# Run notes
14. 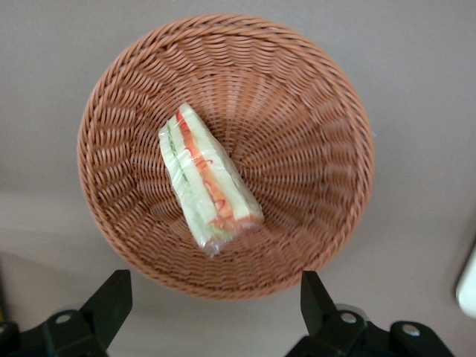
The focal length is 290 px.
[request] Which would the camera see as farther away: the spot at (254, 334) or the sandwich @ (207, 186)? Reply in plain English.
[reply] Of the spot at (254, 334) and the sandwich @ (207, 186), the more remote from the camera is the spot at (254, 334).
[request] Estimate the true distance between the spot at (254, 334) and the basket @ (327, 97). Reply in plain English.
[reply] The real-world distance between the spot at (254, 334) and the basket @ (327, 97) is approximately 34.4 centimetres.
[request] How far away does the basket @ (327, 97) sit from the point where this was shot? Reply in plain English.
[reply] The range from the camera to the basket @ (327, 97) is 27.3 centimetres.
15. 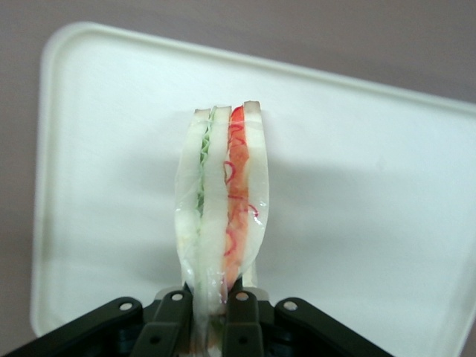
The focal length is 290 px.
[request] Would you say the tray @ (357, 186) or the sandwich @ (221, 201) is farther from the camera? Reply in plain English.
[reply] Measured from the camera, the farther of the tray @ (357, 186) and the sandwich @ (221, 201) is the tray.
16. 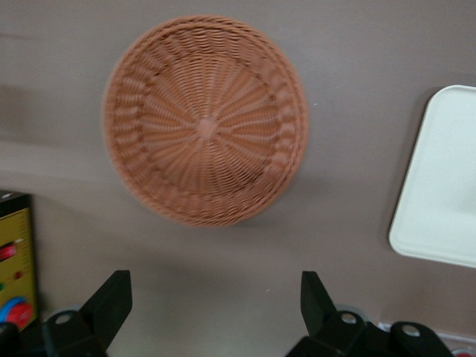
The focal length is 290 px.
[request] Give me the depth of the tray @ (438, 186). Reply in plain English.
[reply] The distance from the camera to the tray @ (438, 186) is 44.3 centimetres.
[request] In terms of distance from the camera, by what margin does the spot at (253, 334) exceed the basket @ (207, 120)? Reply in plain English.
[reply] Depth-wise, the spot at (253, 334) exceeds the basket @ (207, 120) by 9.3 centimetres.
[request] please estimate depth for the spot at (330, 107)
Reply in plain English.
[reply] The spot at (330, 107) lies at roughly 43.5 centimetres from the camera.
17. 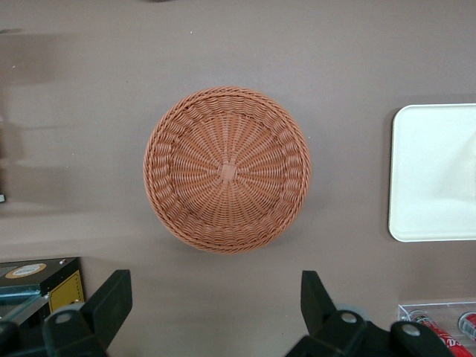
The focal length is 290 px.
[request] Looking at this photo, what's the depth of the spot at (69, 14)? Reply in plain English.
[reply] Looking through the camera, the spot at (69, 14) is about 52.5 centimetres away.
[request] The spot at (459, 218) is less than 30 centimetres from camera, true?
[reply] No.
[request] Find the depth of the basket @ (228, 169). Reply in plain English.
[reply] The distance from the camera to the basket @ (228, 169) is 54.8 centimetres.
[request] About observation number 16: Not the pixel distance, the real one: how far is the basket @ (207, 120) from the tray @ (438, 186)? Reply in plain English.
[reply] The distance of the basket @ (207, 120) from the tray @ (438, 186) is about 37.2 centimetres.
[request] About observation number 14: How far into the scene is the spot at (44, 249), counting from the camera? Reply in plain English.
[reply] The spot at (44, 249) appears at a camera distance of 39.2 centimetres.
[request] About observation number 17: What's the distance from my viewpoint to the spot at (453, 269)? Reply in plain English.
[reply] The spot at (453, 269) is at a depth of 58.5 centimetres.
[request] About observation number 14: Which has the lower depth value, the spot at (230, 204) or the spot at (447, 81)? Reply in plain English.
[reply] Of the spot at (230, 204) and the spot at (447, 81), nearest the camera position is the spot at (230, 204).
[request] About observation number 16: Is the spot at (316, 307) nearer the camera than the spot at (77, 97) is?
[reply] Yes.
